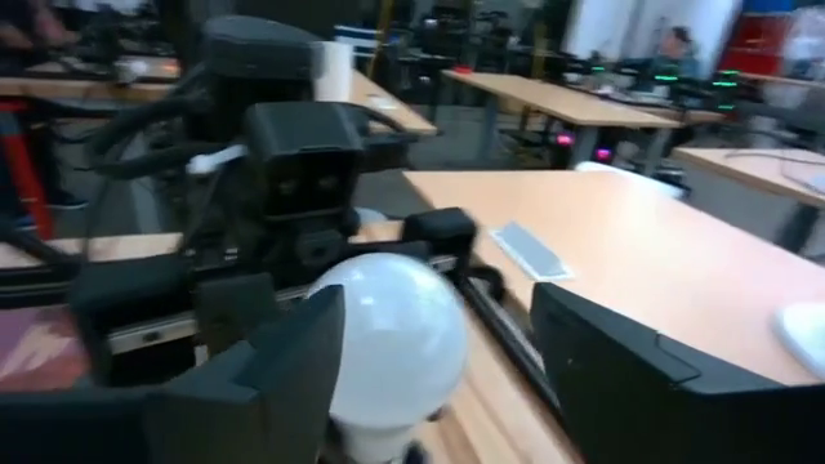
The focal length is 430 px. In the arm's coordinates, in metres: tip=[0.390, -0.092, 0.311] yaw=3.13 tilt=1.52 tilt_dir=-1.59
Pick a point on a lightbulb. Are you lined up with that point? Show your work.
Lightbulb: at (386, 337)
Going straight down, the gripper lands: below the image
Offset right in the image ~ -0.016 m
Offset up in the image ~ 0.013 m
Image right, in the arm's axes = (cos(yaw), sin(yaw)) = (cos(3.13), sin(3.13)) = (-1.000, 0.012)
Image up, in the arm's axes = (-sin(yaw), cos(yaw)) = (-0.012, -1.000)
Move = offset right * image right + offset up * image up = -0.016 * (-1.000, 0.012) + 0.013 * (-0.012, -1.000) = (0.016, -0.013) m
Goal = tip + move = (0.390, -0.092) + (0.016, -0.013) = (0.406, -0.105) m
Length of the move = sqrt(0.016**2 + (-0.013)**2) = 0.021 m
Lined up (within 0.02 m)? 0.021 >= 0.02, so no
